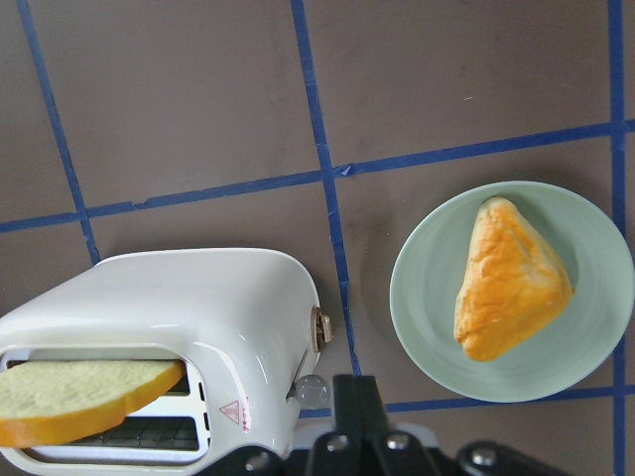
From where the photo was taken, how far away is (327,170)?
1.339ft

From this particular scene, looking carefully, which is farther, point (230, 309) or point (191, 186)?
point (191, 186)

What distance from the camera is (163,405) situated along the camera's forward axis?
0.992 feet

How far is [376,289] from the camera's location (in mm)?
430

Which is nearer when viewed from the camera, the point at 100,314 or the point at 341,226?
the point at 100,314

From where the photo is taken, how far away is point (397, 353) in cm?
44.4

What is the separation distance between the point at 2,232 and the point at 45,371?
0.845 feet

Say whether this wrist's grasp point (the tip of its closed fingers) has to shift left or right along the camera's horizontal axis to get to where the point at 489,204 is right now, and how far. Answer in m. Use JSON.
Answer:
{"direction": "right", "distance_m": 0.126}

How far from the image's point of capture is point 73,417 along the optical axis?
9.03 inches

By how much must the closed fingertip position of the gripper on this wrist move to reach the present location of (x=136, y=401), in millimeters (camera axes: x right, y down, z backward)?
(-116, 33, -97)

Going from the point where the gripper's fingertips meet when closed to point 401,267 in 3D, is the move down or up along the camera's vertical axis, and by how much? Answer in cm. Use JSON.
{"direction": "up", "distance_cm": 3.2}

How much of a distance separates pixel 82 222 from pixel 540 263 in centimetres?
42.2

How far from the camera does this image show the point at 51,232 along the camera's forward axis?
0.463m

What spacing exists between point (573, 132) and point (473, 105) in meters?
0.084

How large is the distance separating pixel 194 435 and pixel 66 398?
0.341 feet

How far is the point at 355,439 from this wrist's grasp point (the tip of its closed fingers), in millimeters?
45

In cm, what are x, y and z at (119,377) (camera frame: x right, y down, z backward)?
(-12.1, 8.5, -27.1)

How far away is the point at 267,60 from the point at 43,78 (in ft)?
0.700

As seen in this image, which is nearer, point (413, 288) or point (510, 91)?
point (510, 91)

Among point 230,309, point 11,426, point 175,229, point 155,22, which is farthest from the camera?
point 175,229

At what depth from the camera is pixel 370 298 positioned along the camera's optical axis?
0.434 metres

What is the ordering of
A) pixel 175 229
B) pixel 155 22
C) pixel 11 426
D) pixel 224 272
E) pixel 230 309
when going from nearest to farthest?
pixel 11 426 → pixel 230 309 → pixel 224 272 → pixel 155 22 → pixel 175 229

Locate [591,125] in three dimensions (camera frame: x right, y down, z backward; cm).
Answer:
(21.7, -8.9, -36.9)

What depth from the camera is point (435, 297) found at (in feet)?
1.376

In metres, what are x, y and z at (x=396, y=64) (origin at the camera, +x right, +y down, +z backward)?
(0.060, -0.140, -0.377)

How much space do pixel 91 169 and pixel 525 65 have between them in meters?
0.396

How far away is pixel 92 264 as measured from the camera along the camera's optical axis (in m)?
0.467
